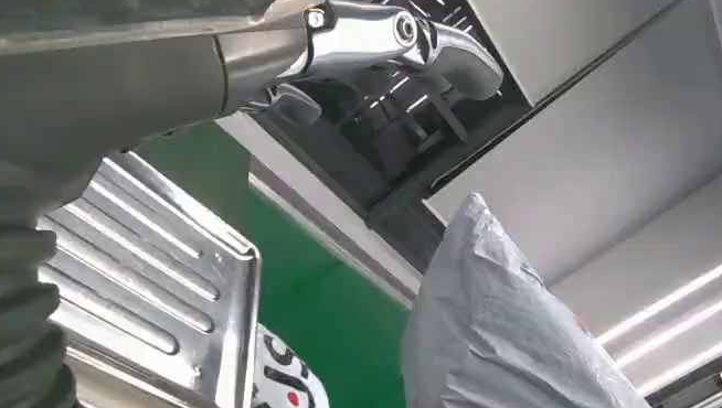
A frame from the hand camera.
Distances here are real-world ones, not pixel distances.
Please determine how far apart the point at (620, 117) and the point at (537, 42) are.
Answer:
73 centimetres
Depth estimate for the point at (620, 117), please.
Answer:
279 centimetres
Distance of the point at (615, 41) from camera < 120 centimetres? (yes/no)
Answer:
no
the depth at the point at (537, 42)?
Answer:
259 centimetres
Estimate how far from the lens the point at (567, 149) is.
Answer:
288 centimetres
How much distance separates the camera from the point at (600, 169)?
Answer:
294 centimetres
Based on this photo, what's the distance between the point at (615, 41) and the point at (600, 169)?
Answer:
78 centimetres
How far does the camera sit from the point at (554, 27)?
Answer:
256 centimetres
